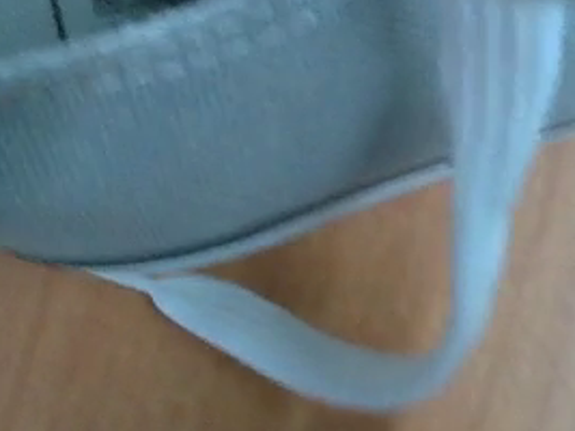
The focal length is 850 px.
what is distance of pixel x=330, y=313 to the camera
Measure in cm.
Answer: It's about 14.0 centimetres away.
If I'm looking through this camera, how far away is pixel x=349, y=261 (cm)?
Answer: It's 13.9 centimetres away.
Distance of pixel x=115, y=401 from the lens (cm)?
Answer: Pixel x=115, y=401 sits about 14.2 centimetres away.
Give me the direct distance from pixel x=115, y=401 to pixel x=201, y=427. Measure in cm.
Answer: Around 1.5 centimetres, point to point.
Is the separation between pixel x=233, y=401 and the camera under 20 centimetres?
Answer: Yes.
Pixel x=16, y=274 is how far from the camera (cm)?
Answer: About 14.2 centimetres from the camera.
